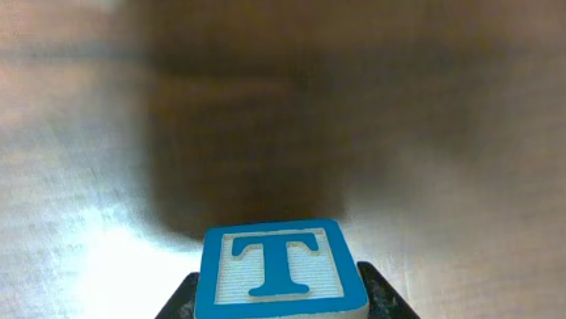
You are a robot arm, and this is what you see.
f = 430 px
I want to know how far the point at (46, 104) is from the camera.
The point at (46, 104) sits about 0.099 m away.
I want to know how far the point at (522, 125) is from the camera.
The point at (522, 125) sits about 0.113 m away.
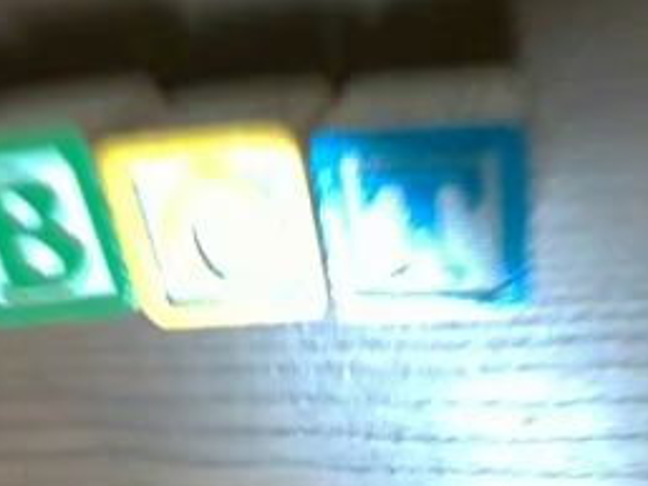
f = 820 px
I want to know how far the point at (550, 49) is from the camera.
The point at (550, 49) sits about 0.133 m away.
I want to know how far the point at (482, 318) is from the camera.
The point at (482, 318) sits about 0.155 m away.
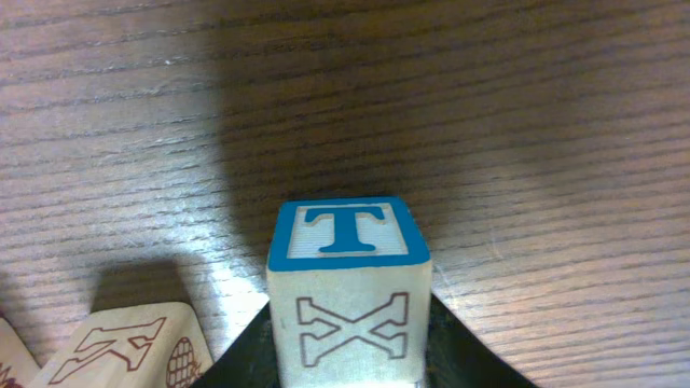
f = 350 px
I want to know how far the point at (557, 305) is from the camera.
The point at (557, 305) sits about 0.106 m away.
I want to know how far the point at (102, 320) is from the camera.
The point at (102, 320) sits about 0.094 m away.
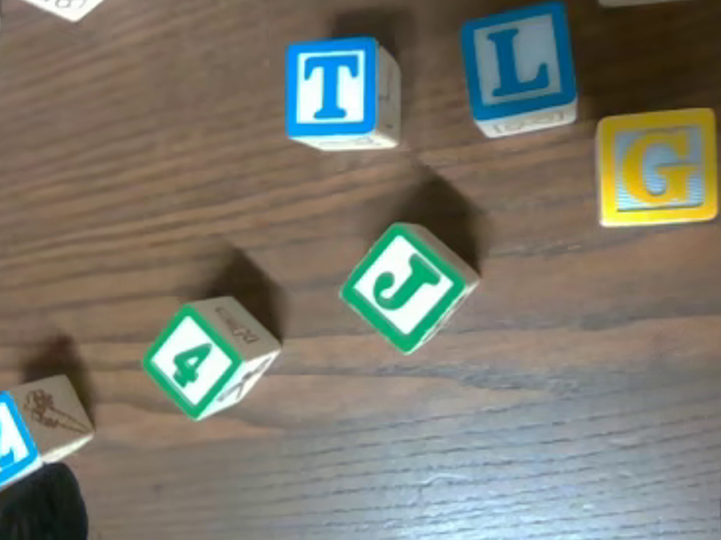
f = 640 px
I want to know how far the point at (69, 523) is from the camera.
The point at (69, 523) sits about 0.094 m away.
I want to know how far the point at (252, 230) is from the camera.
The point at (252, 230) sits about 0.244 m away.
